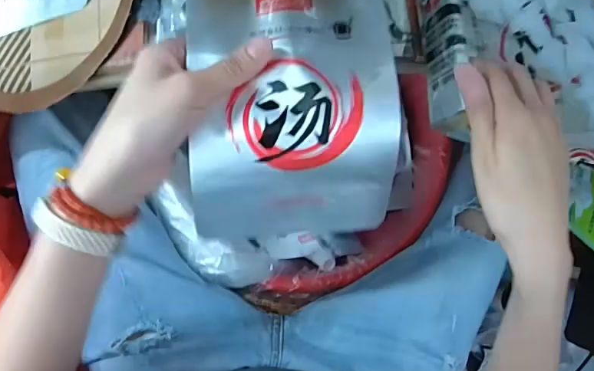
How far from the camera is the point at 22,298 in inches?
10.17

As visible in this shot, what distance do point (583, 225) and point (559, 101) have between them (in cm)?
15.6

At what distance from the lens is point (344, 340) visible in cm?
47.0

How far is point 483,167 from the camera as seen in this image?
0.264m

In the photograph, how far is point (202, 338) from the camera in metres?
0.443

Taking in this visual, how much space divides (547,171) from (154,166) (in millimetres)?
228

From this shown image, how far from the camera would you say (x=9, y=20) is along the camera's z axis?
328mm

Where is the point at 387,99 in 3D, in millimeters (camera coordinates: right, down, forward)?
(58, -53, 286)

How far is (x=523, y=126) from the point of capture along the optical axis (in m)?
0.253

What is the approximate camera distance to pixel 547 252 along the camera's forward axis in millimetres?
246

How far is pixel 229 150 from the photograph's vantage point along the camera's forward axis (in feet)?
0.909

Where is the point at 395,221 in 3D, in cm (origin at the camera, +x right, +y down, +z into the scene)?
(12.7, 4.4, 59.2)

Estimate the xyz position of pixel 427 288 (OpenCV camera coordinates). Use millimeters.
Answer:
(142, 106, 481)

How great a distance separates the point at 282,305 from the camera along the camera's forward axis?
0.544 m
